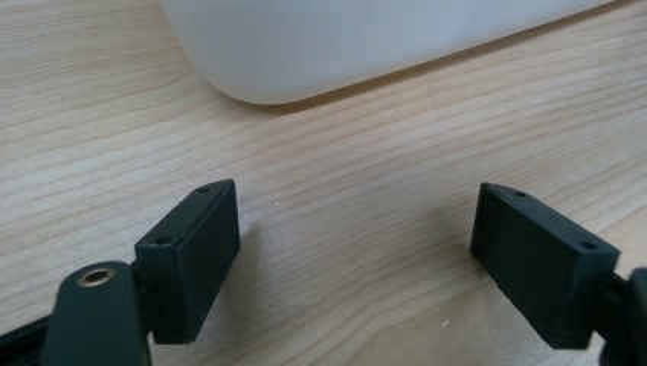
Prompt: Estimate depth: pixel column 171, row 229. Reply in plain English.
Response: In camera coordinates, pixel column 171, row 229 has a depth of 67mm.

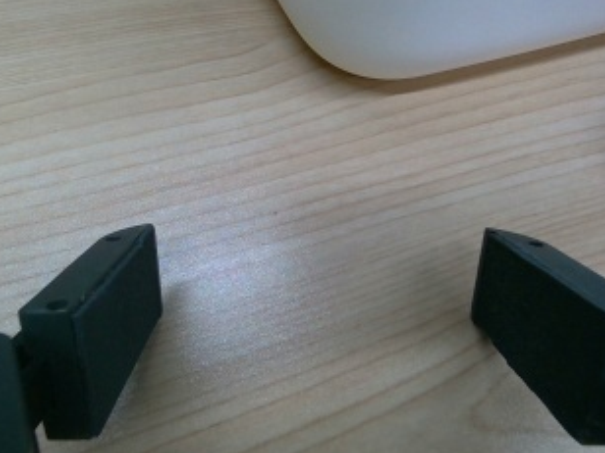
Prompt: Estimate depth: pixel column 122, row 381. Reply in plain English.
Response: In camera coordinates, pixel column 122, row 381 has a depth of 72mm.

